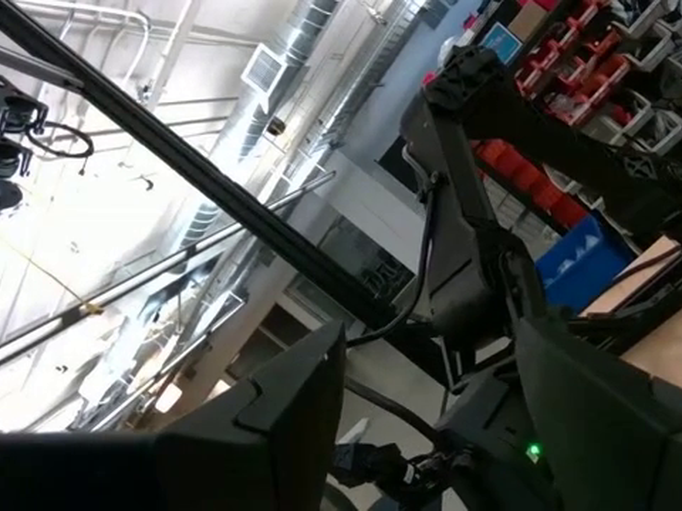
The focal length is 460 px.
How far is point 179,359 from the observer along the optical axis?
499.4 cm

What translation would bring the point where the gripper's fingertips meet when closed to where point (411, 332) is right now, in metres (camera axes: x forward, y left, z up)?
(0.552, -0.082, -0.093)

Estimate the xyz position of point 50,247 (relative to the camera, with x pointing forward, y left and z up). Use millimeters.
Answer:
(3373, 2007, 53)

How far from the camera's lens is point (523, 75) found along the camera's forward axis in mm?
2007

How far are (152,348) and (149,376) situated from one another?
29.3 centimetres

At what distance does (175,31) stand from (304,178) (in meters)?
2.347

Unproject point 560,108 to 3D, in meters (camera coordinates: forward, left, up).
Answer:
(2.032, -1.019, 0.682)

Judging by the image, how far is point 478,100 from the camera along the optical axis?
0.426m

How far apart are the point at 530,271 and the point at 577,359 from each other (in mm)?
222

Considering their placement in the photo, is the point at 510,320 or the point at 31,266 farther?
the point at 31,266

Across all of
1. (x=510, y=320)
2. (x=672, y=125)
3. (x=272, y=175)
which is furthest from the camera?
(x=272, y=175)

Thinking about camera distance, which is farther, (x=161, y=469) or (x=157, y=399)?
(x=157, y=399)

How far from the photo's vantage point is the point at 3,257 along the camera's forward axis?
3.069 metres

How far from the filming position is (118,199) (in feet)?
12.146

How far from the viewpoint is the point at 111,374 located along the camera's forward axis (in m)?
4.773

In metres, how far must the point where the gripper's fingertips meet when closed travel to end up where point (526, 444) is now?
0.160

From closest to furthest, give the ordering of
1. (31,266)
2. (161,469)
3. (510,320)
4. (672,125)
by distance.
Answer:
1. (161,469)
2. (510,320)
3. (672,125)
4. (31,266)

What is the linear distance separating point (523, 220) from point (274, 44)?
2.561 meters

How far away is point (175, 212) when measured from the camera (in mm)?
4569

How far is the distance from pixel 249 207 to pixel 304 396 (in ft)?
2.060

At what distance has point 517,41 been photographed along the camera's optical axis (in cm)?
191.6

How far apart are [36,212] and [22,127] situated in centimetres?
84.4

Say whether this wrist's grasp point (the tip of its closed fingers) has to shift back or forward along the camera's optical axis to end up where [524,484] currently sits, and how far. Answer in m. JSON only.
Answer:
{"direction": "forward", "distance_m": 0.110}

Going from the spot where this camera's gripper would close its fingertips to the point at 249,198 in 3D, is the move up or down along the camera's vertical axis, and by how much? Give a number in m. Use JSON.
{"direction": "up", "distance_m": 0.103}

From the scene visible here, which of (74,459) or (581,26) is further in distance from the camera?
(581,26)

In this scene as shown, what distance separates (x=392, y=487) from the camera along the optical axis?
775mm

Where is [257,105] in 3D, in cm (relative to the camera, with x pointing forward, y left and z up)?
(421.8, 73.4, 134.9)
